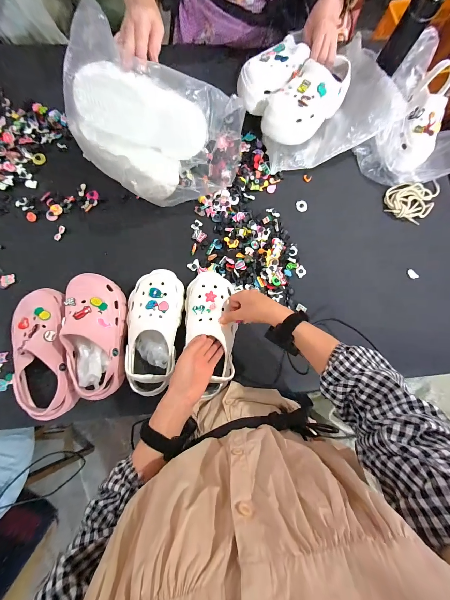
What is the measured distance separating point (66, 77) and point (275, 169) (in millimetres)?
470

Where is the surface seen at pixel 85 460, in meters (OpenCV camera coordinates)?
(-0.638, 0.732, 1.085)

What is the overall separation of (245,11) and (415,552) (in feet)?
3.243

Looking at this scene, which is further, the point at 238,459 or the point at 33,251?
the point at 33,251

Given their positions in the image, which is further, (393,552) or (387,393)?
(387,393)

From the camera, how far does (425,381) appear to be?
728 mm

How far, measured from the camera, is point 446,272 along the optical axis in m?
0.638

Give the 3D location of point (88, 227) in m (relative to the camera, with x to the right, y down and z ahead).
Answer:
(-0.339, -0.179, 0.590)

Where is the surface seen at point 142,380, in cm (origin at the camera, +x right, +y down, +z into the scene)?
(-15.8, 15.4, 45.4)

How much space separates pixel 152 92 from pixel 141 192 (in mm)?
178

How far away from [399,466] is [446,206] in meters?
0.730

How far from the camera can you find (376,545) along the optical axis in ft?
0.534

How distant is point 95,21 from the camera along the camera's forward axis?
40.6 centimetres

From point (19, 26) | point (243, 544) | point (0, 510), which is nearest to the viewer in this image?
point (243, 544)

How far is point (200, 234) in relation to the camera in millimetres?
596

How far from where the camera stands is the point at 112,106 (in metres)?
0.430

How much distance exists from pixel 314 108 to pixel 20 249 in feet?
2.438

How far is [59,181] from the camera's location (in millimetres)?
593

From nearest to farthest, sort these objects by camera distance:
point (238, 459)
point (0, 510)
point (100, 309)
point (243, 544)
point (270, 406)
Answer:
point (243, 544) → point (238, 459) → point (270, 406) → point (100, 309) → point (0, 510)

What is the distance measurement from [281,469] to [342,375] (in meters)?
0.145

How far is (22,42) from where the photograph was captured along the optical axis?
79.4cm

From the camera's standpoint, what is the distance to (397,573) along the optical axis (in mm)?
150

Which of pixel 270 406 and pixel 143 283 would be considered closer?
pixel 270 406
